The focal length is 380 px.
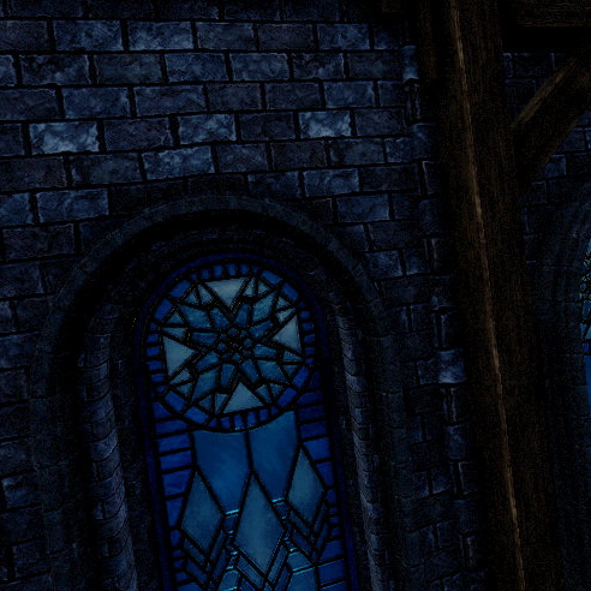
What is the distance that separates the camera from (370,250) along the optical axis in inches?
93.6

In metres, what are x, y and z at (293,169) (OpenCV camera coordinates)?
(0.00, -0.76, 2.28)

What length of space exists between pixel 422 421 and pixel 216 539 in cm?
160

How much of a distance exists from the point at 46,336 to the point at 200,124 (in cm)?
134

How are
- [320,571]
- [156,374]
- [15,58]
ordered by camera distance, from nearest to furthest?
[15,58] → [156,374] → [320,571]

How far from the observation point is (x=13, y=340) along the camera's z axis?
6.98 feet

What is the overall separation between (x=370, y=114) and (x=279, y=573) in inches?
125

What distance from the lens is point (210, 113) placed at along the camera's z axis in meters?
2.19

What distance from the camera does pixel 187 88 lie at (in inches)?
85.0

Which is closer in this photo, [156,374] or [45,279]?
[45,279]

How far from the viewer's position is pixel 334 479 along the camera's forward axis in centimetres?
286

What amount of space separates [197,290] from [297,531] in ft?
6.02

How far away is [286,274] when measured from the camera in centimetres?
271

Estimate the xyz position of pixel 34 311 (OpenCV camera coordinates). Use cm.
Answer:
(-135, 7, 213)

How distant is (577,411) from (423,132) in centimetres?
203

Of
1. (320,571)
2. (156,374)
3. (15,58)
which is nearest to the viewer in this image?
(15,58)

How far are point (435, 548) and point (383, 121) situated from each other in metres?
2.78

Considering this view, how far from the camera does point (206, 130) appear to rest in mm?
2189

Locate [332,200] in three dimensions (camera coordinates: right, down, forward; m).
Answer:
(0.23, -0.59, 2.32)

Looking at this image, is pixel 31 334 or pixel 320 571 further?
pixel 320 571

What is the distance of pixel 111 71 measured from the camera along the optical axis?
210 cm

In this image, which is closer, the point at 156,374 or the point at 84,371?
the point at 84,371

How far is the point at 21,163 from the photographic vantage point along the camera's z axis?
2072 millimetres
